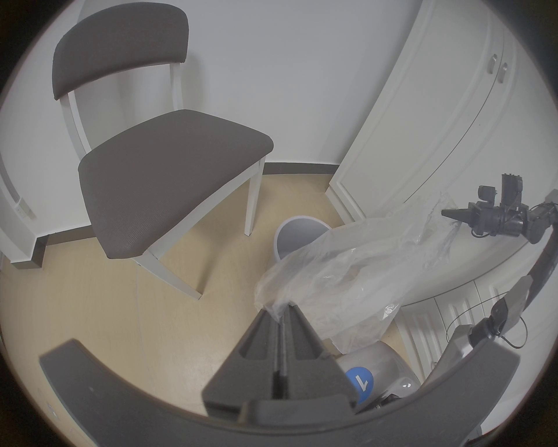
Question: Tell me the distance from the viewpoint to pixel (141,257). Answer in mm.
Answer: Approximately 162 mm.

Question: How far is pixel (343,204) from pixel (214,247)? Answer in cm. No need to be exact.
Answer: Approximately 72 cm.

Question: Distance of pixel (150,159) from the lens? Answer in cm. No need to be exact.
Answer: Approximately 20 cm.

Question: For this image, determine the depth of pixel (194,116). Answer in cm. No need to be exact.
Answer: Approximately 33 cm.

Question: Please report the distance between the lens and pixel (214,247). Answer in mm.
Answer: Approximately 593 mm.

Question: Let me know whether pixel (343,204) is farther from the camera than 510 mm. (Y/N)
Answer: Y.

